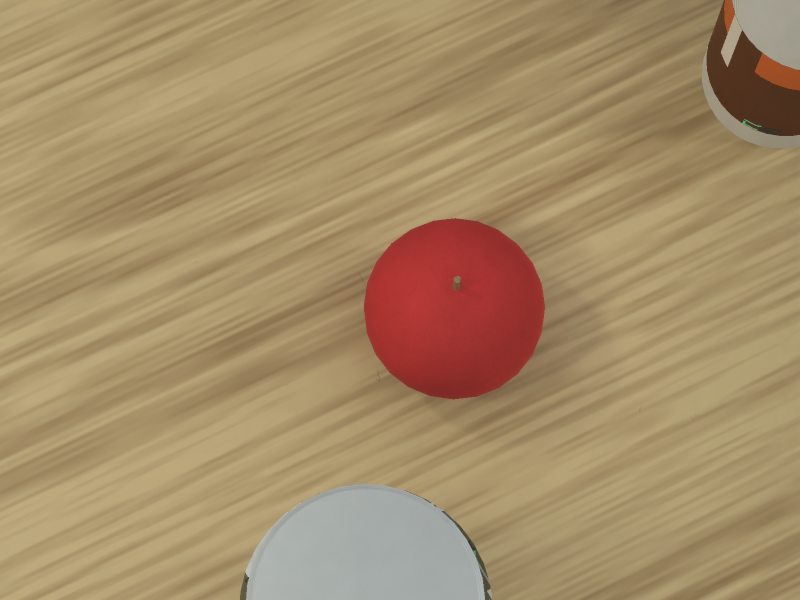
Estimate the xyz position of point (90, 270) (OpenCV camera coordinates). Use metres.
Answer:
(-0.118, -0.011, 0.918)

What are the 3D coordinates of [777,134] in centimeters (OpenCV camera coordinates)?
(14.3, -6.3, 91.6)

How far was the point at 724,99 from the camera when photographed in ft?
2.996

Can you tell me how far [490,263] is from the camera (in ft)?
2.817

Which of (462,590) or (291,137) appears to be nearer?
(462,590)

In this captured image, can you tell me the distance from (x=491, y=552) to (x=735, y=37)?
20.8cm

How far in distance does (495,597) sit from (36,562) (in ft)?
0.555

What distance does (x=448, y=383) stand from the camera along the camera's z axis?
0.863 meters

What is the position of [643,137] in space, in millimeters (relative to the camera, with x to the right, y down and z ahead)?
(94, -63, 932)

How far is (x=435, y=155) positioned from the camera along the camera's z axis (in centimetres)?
93.0

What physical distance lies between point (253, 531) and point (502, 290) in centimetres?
13.2

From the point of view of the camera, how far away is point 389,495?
0.745 meters

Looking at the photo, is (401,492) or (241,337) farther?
(241,337)

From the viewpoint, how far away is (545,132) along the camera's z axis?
3.059 feet

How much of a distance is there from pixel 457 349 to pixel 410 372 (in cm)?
2.2

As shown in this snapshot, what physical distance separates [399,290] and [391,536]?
0.139 meters

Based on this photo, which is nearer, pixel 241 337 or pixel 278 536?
pixel 278 536

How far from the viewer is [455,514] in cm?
89.4

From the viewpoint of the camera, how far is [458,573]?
0.739 metres

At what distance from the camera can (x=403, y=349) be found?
86.0 centimetres

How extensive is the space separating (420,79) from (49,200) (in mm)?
150
